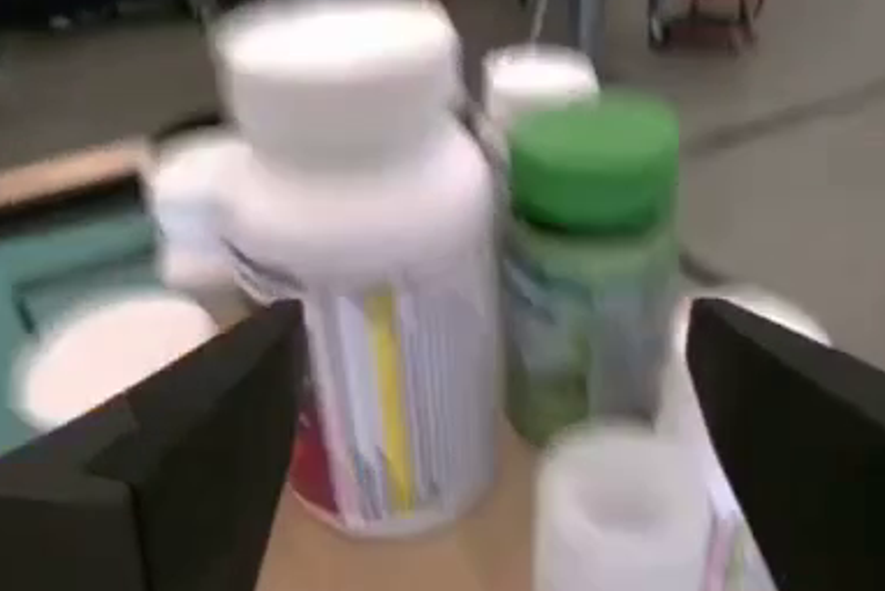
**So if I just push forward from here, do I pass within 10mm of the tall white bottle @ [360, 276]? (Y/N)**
N

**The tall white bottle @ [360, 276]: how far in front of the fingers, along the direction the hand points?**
42mm

